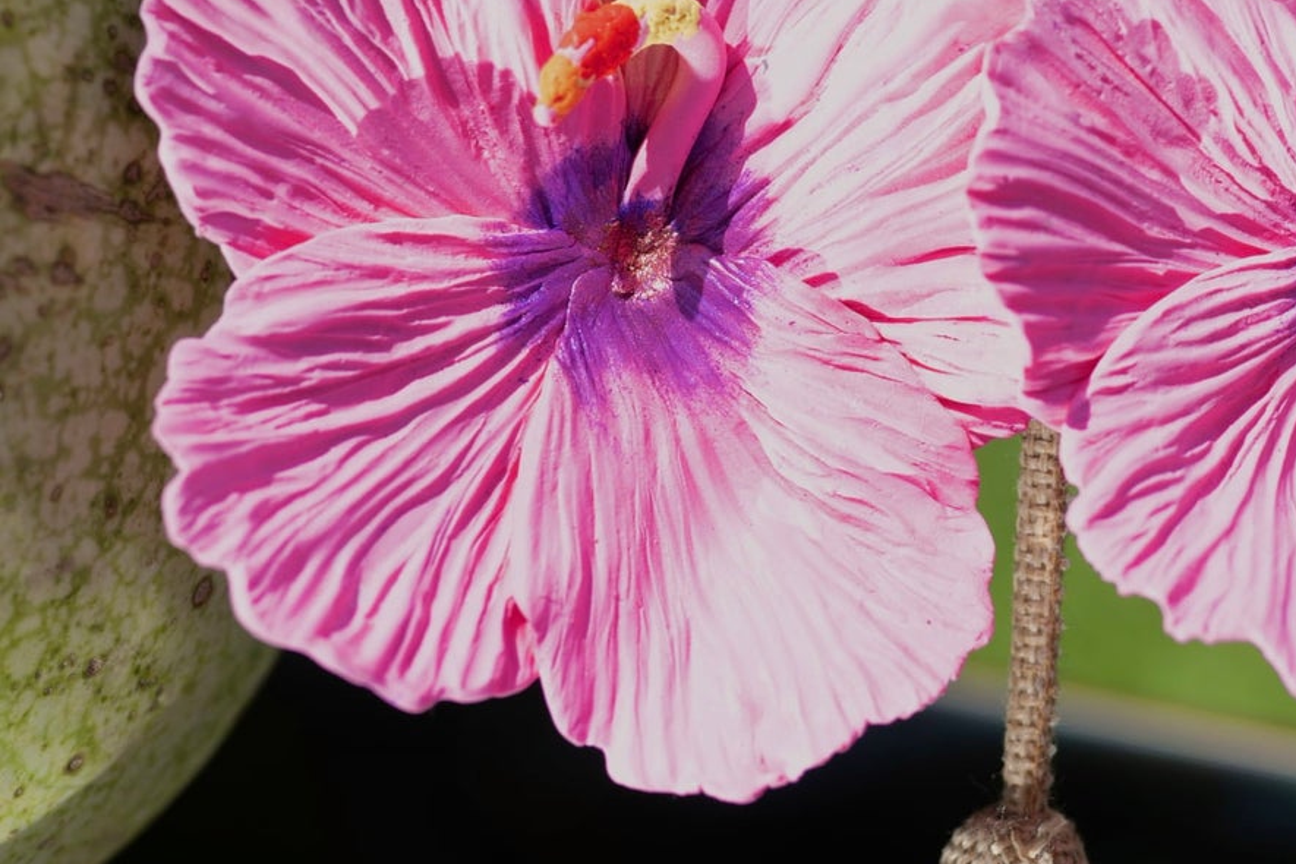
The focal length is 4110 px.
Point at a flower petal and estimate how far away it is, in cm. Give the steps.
Pixel: (741, 529)
Endpoints: (715, 267), (768, 784)
Apparent span = √((768 - 715)² + (784 - 267)²) = 520 px
Physical span ≈ 3.7 cm
Depth = focal length · physical span / apparent span = 4110 · 3.7 / 520 = 29.2 cm
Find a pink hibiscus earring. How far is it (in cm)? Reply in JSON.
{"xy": [593, 283], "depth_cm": 29.8}
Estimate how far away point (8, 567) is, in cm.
31.3
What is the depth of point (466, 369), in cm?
29.1
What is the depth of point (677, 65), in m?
0.298
